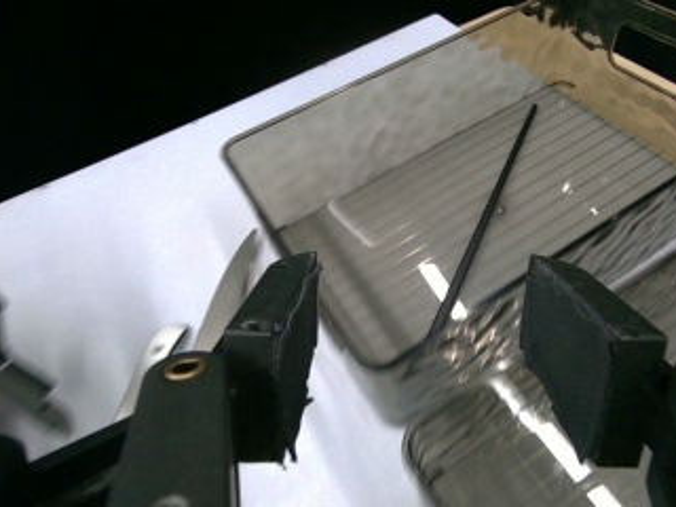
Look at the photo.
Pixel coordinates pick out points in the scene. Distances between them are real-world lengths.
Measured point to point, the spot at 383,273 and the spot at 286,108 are 7.5 inches apart.
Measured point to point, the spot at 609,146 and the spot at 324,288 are 8.3 inches apart.
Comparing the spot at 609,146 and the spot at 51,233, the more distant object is the spot at 51,233.
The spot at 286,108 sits 15.2 inches from the camera.
